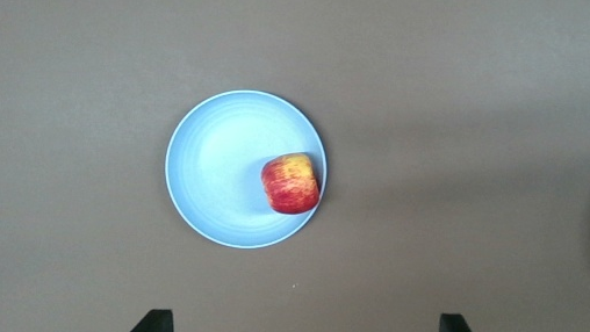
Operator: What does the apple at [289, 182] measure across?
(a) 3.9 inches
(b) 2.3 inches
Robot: b
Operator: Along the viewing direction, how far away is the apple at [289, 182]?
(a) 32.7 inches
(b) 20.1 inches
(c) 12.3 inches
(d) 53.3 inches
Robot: b
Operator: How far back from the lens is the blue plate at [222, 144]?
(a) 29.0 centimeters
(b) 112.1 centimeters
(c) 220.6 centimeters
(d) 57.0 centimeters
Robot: d
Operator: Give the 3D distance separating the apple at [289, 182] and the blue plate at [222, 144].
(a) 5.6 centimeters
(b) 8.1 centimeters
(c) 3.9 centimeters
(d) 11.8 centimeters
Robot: d
